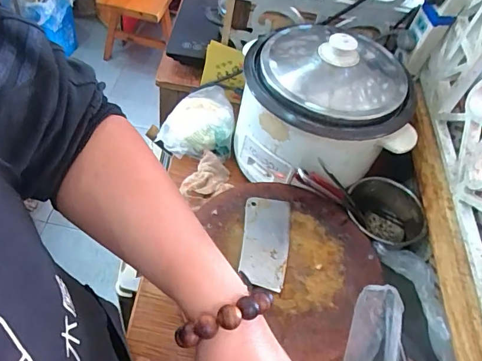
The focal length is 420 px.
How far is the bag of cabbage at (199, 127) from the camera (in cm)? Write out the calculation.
Edges: (159, 129), (234, 128)
Actual size ~ 15.8 cm
Size in the image = sqrt((234 - 159)**2 + (129 - 128)**2) = 75 px
Distance from the camera = focal length * actual size / size in the image = 420 * 15.8 / 75 = 88.5 cm
